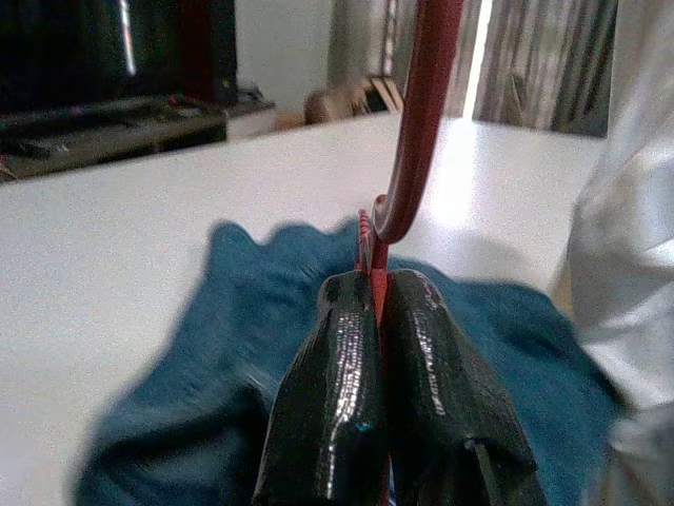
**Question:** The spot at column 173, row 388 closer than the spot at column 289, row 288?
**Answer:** yes

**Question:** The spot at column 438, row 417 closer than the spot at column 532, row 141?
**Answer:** yes

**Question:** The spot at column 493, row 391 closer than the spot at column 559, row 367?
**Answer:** yes

